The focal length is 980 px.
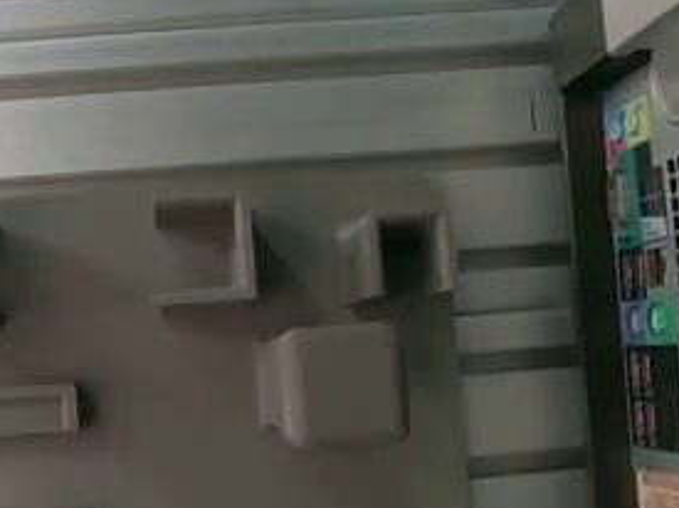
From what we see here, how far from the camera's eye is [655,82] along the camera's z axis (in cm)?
34.9

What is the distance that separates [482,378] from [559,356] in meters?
0.031

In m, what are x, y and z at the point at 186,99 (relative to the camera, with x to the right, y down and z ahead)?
(-0.059, -0.059, 0.377)

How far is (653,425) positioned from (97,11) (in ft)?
0.838

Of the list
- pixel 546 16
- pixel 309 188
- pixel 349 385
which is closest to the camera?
pixel 349 385

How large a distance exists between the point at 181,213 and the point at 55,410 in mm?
84

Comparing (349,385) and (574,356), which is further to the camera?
(574,356)

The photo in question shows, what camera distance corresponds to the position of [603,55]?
0.350 m

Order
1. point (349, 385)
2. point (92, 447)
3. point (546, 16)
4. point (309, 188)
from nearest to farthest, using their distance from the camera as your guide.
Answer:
point (349, 385), point (92, 447), point (309, 188), point (546, 16)

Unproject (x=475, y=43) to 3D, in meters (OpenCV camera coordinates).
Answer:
(0.051, -0.082, 0.400)

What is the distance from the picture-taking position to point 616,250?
1.244 feet

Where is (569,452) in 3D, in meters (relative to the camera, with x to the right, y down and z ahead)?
(0.087, 0.077, 0.390)

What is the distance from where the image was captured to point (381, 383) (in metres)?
0.232

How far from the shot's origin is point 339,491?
36.5cm

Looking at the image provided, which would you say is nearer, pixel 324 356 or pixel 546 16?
pixel 324 356

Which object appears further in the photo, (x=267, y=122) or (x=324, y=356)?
(x=267, y=122)

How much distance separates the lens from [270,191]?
1.226ft

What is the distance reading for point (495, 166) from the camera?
0.397 metres

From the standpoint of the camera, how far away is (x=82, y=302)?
35.5 cm

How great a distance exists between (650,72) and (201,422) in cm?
19.7

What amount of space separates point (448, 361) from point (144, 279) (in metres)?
0.119

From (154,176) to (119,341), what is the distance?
0.213 feet

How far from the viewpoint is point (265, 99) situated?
38.2 cm
